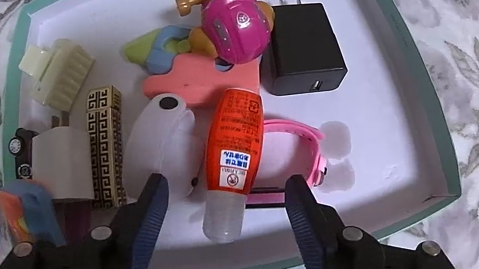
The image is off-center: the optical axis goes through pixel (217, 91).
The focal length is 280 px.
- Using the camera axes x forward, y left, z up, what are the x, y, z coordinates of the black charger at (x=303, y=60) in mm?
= 148, -44, 25
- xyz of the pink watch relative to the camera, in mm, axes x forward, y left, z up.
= 138, -20, -47
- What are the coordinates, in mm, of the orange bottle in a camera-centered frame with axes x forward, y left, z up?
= 130, -5, -17
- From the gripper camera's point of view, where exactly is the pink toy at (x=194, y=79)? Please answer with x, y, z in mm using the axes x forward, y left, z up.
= 161, 17, 16
